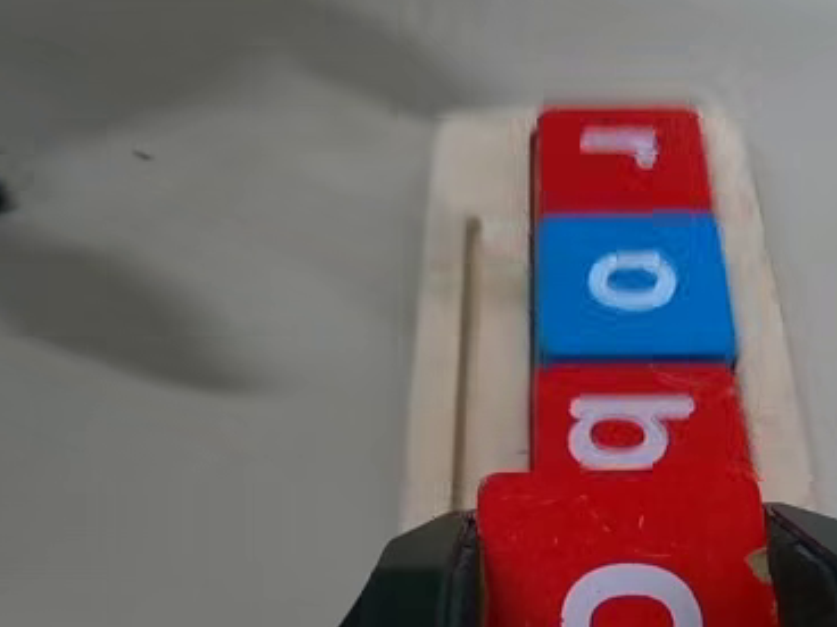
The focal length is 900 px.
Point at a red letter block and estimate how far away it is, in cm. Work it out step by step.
Location: (617, 416)
Edges: (533, 425), (742, 425)
Span in the image = 742 - 533 = 209 px
Actual span ≈ 3.1 cm
Distance = focal length · actual span / span in the image = 900 · 3.1 / 209 = 13.3 cm
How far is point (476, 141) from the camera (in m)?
0.177
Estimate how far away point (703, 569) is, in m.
0.091
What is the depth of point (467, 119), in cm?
18.1
